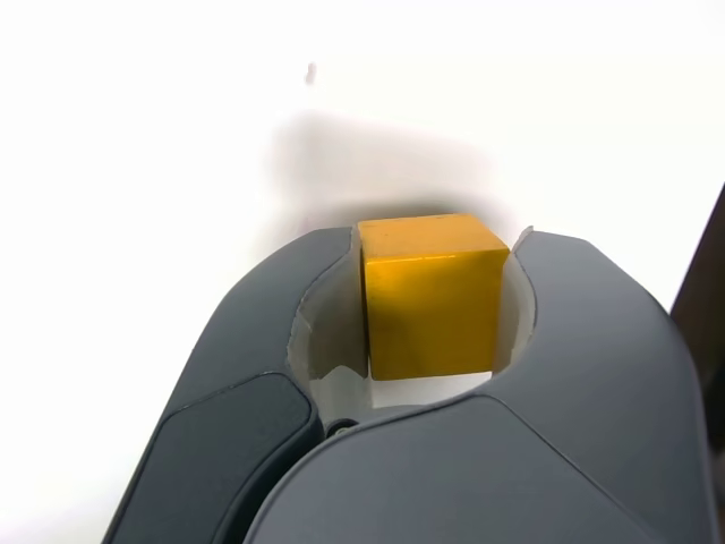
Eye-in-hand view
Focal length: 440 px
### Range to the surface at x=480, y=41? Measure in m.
0.184 m

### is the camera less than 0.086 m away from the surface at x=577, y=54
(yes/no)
No

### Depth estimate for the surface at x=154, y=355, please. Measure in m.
0.210 m

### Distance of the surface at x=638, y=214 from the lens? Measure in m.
0.224 m

